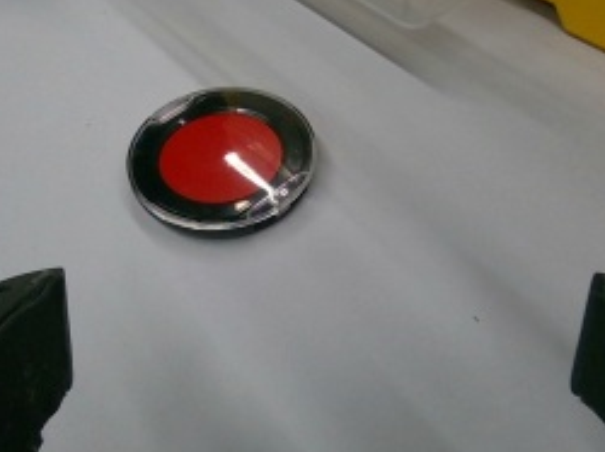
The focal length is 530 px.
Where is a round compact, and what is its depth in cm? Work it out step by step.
Pixel: (221, 160)
Edges: (129, 161), (315, 161)
Apparent span = 315 - 129 = 186 px
Physical span ~ 6.1 cm
Depth = focal length * physical span / apparent span = 530 * 6.1 / 186 = 17.4 cm
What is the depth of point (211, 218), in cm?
15.8
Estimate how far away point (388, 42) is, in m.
0.213
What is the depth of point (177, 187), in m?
0.166
